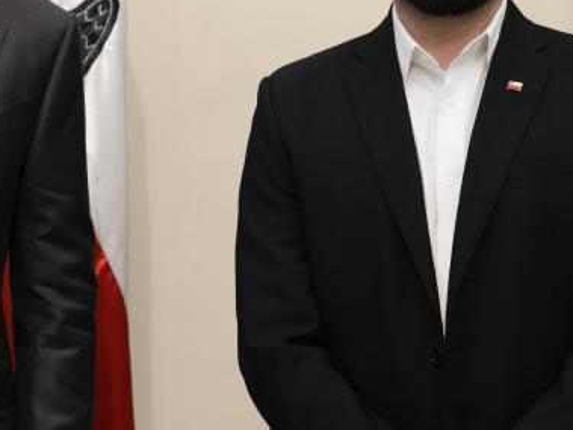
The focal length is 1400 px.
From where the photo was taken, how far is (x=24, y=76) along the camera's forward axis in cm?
187

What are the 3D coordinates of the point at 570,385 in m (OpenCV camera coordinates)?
(0.35, 0.21, 1.82)

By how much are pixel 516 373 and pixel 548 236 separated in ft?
0.59

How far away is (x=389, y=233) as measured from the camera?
1872 mm

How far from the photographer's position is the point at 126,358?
2.63 m

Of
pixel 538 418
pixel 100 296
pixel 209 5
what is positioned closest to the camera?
pixel 538 418

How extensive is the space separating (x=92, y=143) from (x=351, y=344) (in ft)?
2.84

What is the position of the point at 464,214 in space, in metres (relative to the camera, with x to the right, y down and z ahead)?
(0.23, 0.00, 1.84)

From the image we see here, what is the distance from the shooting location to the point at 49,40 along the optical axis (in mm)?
1916

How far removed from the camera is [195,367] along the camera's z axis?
3124 mm

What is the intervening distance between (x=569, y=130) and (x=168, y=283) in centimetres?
140

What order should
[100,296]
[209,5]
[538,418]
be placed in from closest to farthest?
1. [538,418]
2. [100,296]
3. [209,5]

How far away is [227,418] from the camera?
3.13m

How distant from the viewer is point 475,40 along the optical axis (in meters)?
1.94

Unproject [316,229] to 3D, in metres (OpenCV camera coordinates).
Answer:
(0.04, 0.02, 1.91)

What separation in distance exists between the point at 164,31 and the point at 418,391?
143cm

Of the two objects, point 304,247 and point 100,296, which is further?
point 100,296

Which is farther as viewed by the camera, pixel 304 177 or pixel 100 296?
pixel 100 296

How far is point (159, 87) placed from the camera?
10.1 feet

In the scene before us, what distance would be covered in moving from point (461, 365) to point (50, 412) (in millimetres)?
545

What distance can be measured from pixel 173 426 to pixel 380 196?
4.57 ft

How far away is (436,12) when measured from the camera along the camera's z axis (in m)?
1.91

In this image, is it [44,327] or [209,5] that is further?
[209,5]
